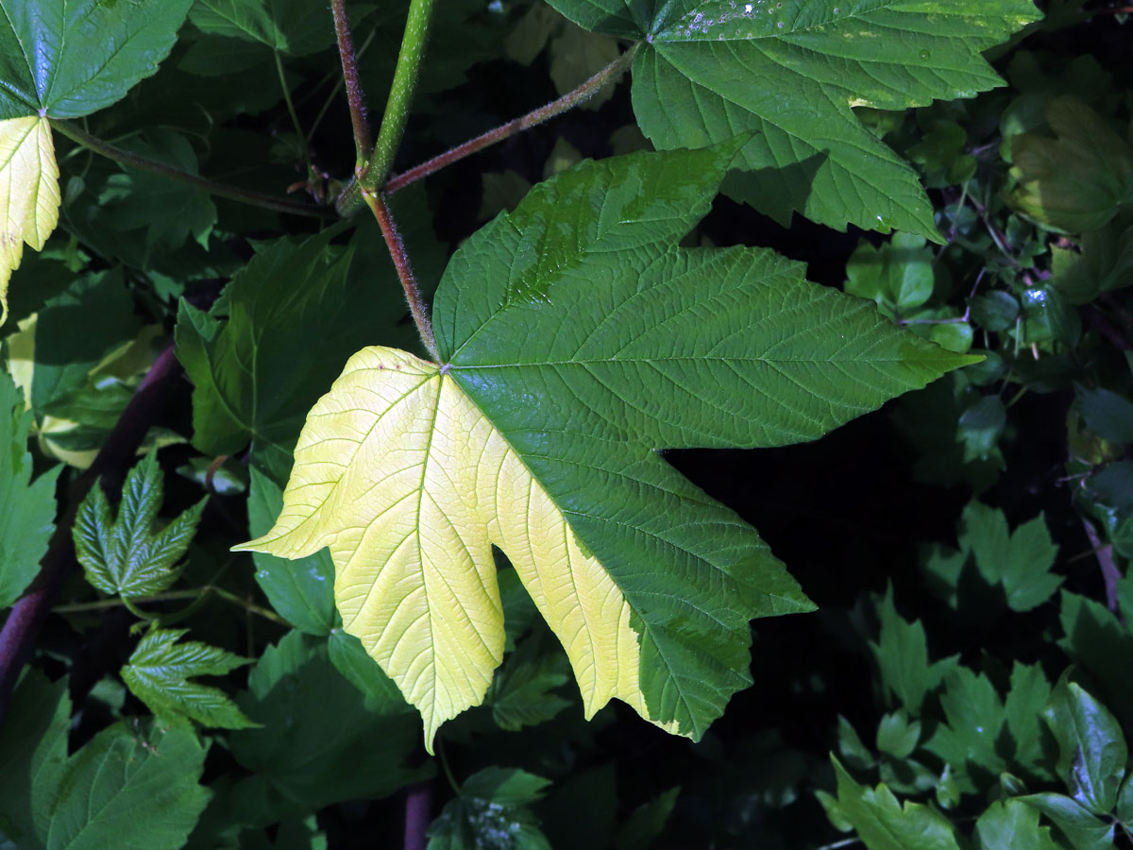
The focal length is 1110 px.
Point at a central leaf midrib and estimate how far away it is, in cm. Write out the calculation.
Pixel: (602, 565)
Edge pixels: (449, 374), (695, 731)
Size in pixels = √((695 - 449)² + (731 - 374)²) = 434 px
Physical size ≈ 8.2 cm
Distance = focal length × physical size / size in pixels = 1110 × 8.2 / 434 = 21.0 cm
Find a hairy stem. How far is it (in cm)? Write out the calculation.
Pixel: (185, 175)
Edge pixels: (51, 125), (329, 215)
Size in pixels = √((329 - 51)² + (215 - 125)²) = 292 px
Physical size ≈ 6.2 cm
Distance = focal length × physical size / size in pixels = 1110 × 6.2 / 292 = 23.6 cm
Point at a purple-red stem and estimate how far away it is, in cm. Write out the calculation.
Pixel: (515, 124)
Edge pixels: (385, 189), (634, 53)
Size in pixels = √((634 - 385)² + (189 - 53)²) = 284 px
Physical size ≈ 5.7 cm
Distance = focal length × physical size / size in pixels = 1110 × 5.7 / 284 = 22.3 cm
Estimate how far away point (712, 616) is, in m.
0.208
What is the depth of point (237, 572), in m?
0.320
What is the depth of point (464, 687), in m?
0.214
